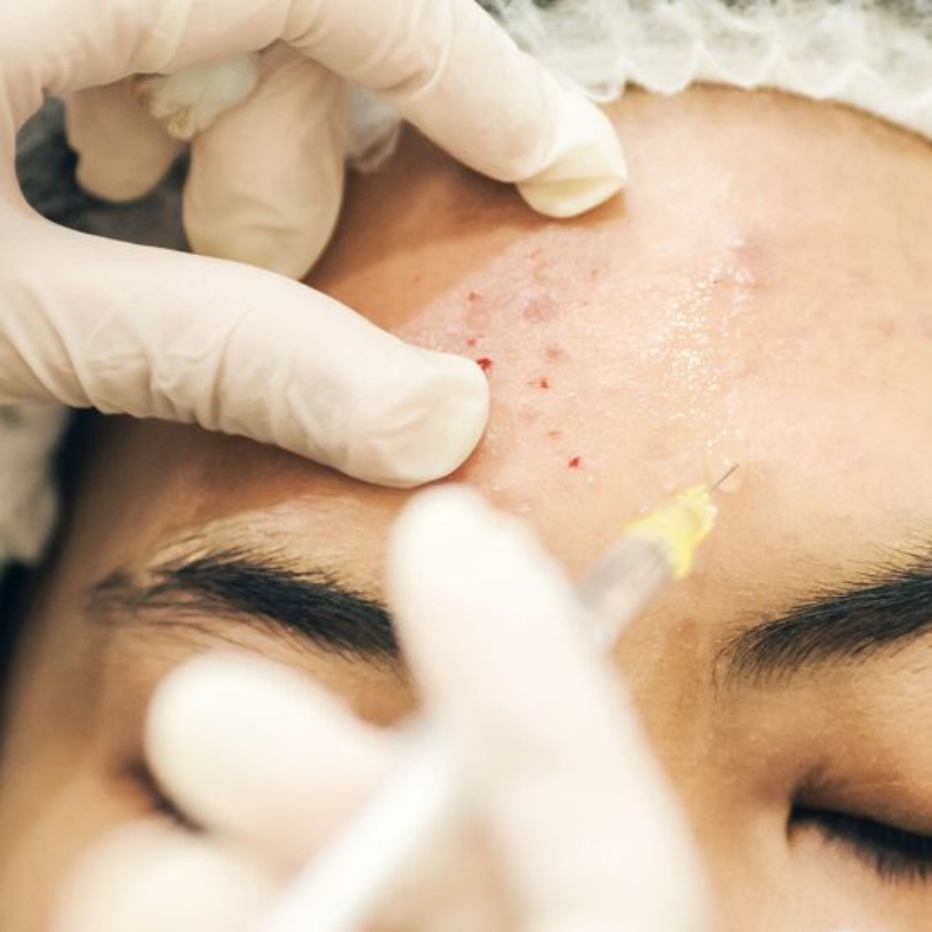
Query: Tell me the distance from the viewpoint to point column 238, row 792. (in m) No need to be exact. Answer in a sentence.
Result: Point column 238, row 792 sits 0.15 m from the camera.
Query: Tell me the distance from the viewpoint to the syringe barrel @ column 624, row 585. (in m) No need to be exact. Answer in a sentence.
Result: The syringe barrel @ column 624, row 585 sits 0.16 m from the camera.
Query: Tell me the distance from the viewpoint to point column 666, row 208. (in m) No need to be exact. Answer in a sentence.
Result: Point column 666, row 208 sits 0.22 m from the camera.
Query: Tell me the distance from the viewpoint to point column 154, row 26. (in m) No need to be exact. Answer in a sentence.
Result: Point column 154, row 26 sits 0.19 m from the camera.
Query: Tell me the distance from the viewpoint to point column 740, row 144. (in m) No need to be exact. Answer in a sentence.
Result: Point column 740, row 144 sits 0.22 m from the camera.
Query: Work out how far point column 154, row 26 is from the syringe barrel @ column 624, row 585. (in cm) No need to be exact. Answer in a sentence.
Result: The direct distance between point column 154, row 26 and the syringe barrel @ column 624, row 585 works out to 8 cm.
